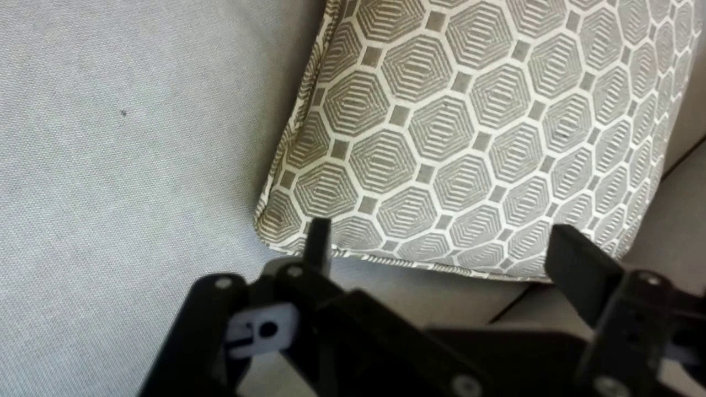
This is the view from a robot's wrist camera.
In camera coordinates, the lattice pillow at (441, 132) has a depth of 278 millimeters.
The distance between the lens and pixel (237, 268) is 332 millimeters.
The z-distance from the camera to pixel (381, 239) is 302 millimeters.
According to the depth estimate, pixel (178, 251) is 309 millimeters from the camera.
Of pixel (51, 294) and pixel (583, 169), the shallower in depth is pixel (51, 294).
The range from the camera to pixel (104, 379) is 290 millimeters.
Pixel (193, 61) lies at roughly 305 millimeters from the camera.
